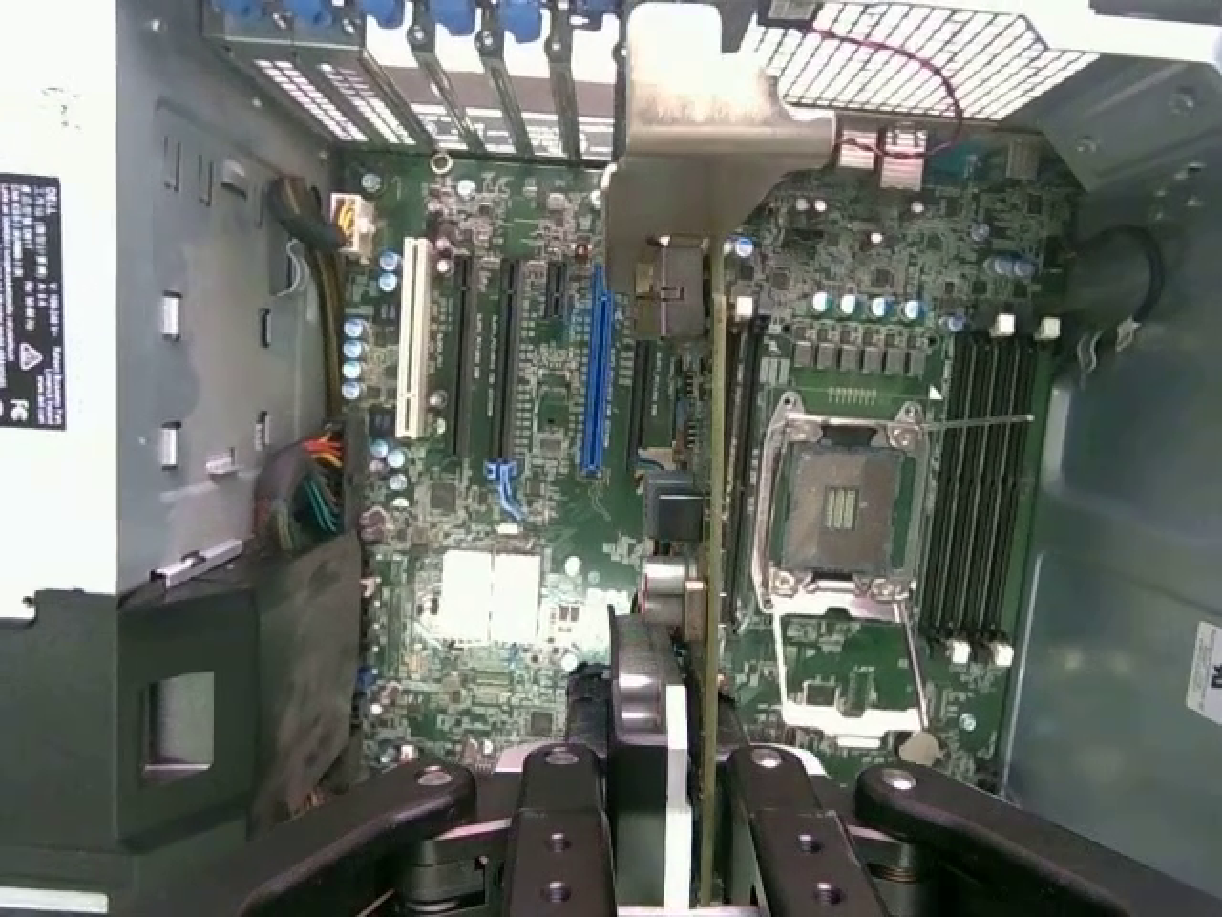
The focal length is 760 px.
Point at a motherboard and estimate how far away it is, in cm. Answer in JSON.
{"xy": [524, 421], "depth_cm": 33.9}
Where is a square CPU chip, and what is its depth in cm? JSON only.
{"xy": [842, 488], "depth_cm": 34.3}
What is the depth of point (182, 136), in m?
0.21
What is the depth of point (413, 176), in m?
0.33
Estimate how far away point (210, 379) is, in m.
0.24
